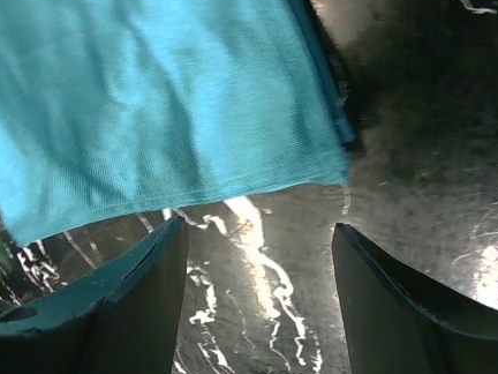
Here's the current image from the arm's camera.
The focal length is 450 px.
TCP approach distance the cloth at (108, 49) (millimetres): 72
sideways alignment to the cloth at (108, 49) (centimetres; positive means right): -5.8
